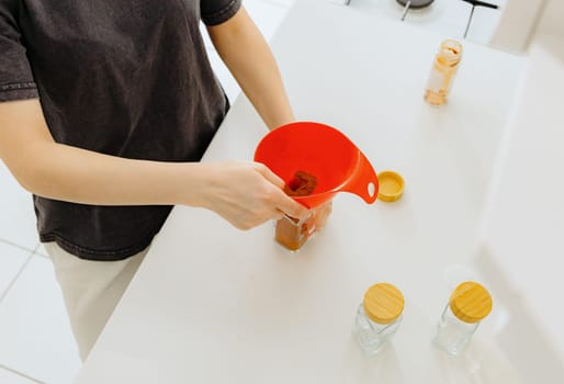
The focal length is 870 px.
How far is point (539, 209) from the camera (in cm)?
66.5
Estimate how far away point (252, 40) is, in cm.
122.7
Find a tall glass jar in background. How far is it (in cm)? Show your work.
Position in the image: (462, 316)
Opposite edges: (444, 350), (480, 284)
Size in the image = √((480 − 444)² + (350 − 284)²) = 75 px
True size ≈ 8.3 cm
Distance from the camera = focal length × true size / size in the image = 870 × 8.3 / 75 = 96.3 cm
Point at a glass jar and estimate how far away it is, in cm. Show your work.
Position in the image: (378, 317)
Opposite edges: (364, 352), (391, 284)
Size in the image = √((391 − 364)² + (352 − 284)²) = 73 px
True size ≈ 8.2 cm
Distance from the camera = focal length × true size / size in the image = 870 × 8.2 / 73 = 97.7 cm
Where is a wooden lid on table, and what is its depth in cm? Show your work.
Position in the image: (383, 303)
Opposite edges: (378, 283), (390, 323)
Size in the image = √((390 − 378)² + (323 − 283)²) = 42 px
True size ≈ 4.6 cm
Distance from the camera = focal length × true size / size in the image = 870 × 4.6 / 42 = 95.3 cm
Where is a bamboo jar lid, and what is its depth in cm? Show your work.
Position in the image: (471, 302)
Opposite edges: (450, 296), (491, 307)
Size in the image = √((491 − 450)² + (307 − 296)²) = 42 px
True size ≈ 4.6 cm
Distance from the camera = focal length × true size / size in the image = 870 × 4.6 / 42 = 95.3 cm
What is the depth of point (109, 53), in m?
1.011
